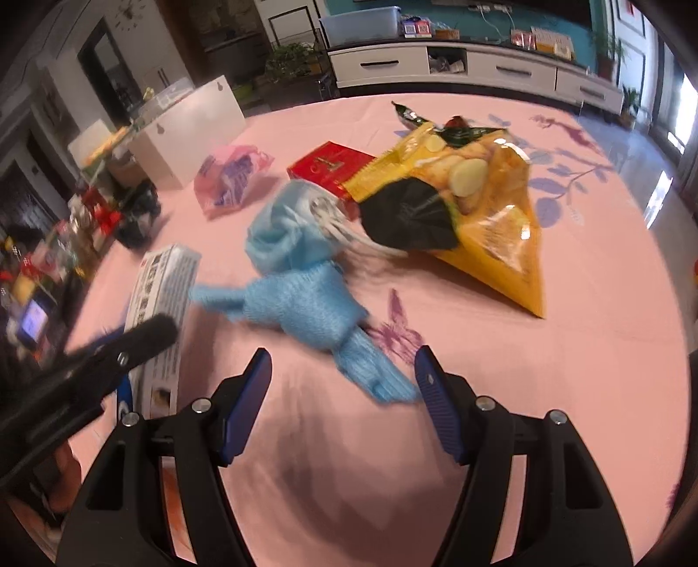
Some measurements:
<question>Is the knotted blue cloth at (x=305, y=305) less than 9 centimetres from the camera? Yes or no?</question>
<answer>no</answer>
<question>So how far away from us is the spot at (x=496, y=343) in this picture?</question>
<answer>Maybe 13.2 centimetres.</answer>
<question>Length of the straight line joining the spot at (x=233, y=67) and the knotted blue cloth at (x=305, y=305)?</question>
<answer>Around 347.9 centimetres, point to point.</answer>
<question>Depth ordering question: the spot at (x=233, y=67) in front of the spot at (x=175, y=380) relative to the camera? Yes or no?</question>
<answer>no</answer>
